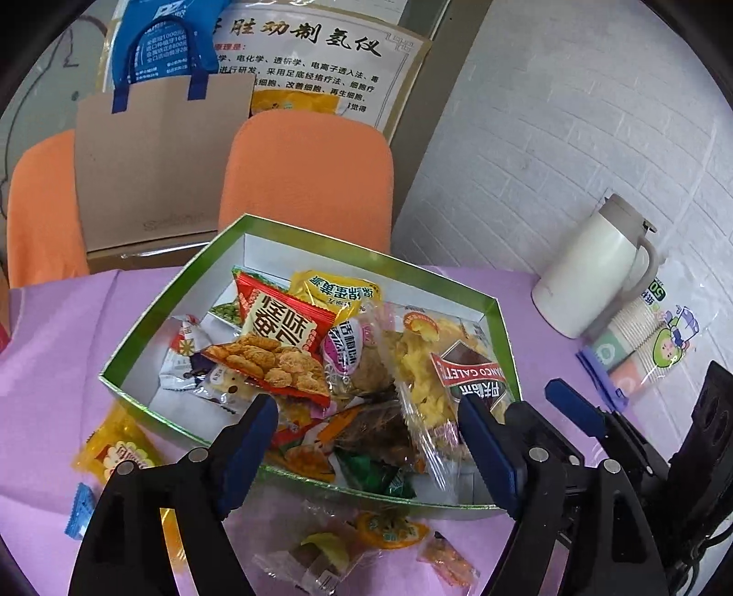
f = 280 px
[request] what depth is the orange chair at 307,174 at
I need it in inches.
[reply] 18.8
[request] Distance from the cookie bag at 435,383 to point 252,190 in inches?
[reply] 18.7
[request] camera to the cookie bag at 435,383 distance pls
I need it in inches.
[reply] 5.8
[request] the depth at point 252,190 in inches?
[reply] 17.6
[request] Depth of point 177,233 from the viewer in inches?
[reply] 20.6
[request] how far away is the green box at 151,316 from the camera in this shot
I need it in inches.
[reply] 5.9
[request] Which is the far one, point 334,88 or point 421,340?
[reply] point 334,88
